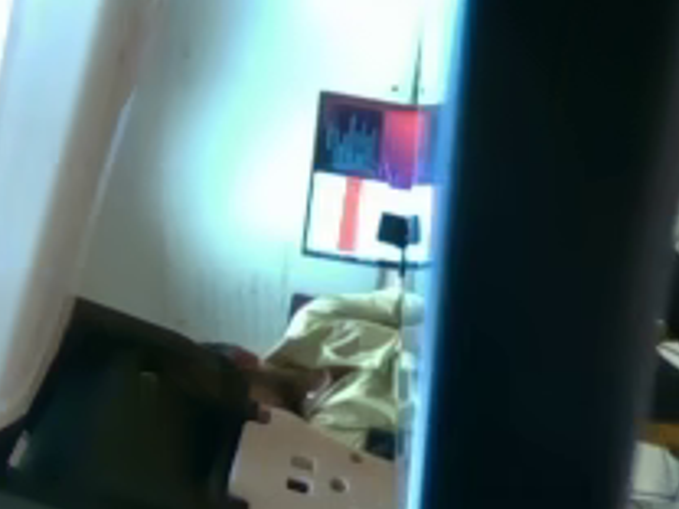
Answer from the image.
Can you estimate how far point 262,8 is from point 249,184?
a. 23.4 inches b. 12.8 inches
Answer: a
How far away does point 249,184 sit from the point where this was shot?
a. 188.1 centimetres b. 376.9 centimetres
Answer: b
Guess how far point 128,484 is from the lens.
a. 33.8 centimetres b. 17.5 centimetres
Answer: a
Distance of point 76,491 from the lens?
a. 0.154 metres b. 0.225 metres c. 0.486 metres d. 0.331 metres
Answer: d
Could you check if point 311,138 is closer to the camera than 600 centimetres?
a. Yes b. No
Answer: a
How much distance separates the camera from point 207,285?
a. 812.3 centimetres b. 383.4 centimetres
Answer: b
